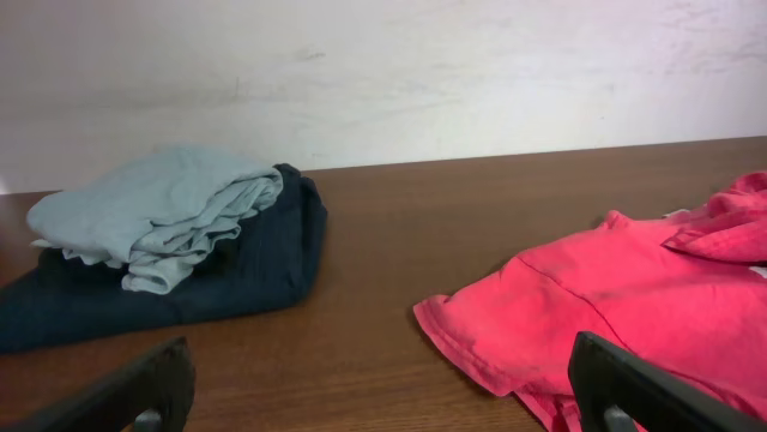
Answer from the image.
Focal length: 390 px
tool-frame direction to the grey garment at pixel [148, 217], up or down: Down.
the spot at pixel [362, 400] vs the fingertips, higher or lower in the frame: Lower.
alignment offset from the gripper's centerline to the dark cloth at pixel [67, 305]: 256 millimeters left, then 129 millimeters down.
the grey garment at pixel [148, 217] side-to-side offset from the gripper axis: 198 millimeters left.
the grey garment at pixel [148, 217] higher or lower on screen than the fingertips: Higher.
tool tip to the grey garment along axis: 219 millimeters.
